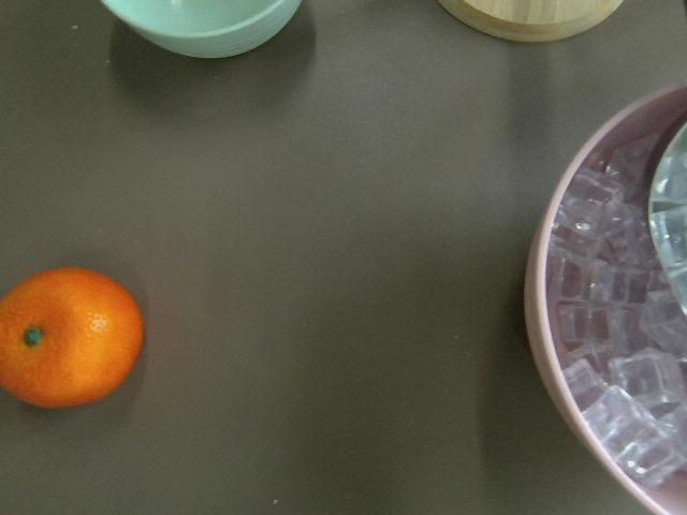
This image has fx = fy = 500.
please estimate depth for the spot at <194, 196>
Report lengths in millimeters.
325 millimeters.
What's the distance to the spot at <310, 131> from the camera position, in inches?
13.1 inches.
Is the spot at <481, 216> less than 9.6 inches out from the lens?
No.
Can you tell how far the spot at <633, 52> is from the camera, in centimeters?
34.0 centimeters.
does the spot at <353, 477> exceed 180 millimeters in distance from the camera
Yes.
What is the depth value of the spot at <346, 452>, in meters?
0.297 meters.
